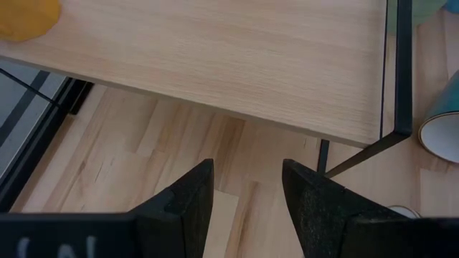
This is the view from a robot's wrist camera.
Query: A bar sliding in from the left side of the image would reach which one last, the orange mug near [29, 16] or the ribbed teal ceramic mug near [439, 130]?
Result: The ribbed teal ceramic mug.
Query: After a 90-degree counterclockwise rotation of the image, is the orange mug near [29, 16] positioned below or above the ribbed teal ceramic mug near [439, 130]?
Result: Below.
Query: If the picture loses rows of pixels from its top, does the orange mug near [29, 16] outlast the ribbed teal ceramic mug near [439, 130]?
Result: No.
